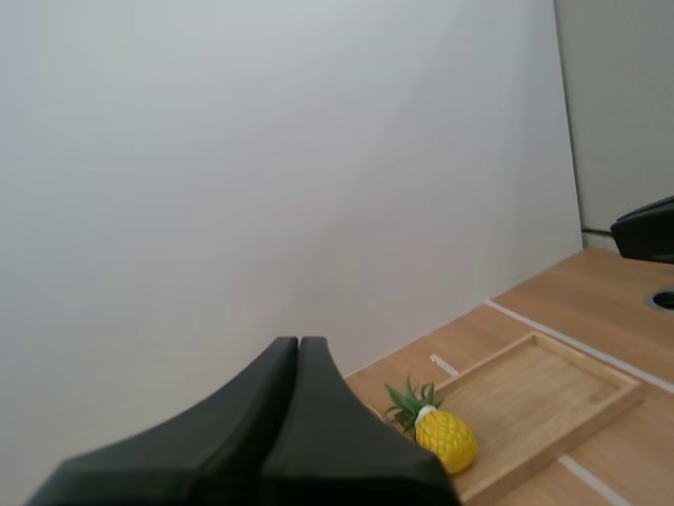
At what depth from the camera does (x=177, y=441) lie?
0.06 m

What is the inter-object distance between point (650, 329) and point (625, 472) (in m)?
0.25

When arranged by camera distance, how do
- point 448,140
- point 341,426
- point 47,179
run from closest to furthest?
point 341,426
point 47,179
point 448,140

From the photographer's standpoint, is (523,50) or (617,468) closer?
(617,468)

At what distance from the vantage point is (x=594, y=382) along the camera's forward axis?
1.672 feet

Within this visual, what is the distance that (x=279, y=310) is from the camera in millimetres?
615

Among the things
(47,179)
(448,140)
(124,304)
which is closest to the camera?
(47,179)

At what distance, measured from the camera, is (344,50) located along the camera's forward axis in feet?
1.84

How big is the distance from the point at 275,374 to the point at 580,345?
618 mm

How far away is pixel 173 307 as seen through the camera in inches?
21.86

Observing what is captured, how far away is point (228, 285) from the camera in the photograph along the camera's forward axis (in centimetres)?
57.7

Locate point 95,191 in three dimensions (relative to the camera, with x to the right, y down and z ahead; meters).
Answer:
(-0.300, -0.073, 0.489)

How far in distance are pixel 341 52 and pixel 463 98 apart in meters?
0.21

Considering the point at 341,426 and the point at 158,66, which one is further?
the point at 158,66

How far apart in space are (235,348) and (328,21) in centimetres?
47.6

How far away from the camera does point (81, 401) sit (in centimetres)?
53.8

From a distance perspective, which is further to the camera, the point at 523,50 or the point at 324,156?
the point at 523,50

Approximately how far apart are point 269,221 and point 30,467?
0.45 meters

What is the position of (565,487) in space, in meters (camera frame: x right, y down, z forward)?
(0.224, 0.239, 0.411)

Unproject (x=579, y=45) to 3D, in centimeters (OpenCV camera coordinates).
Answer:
(40.1, -35.1, 69.0)

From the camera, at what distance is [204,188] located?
0.54 meters

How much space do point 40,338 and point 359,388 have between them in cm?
44.0

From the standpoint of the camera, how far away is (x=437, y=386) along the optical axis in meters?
0.57
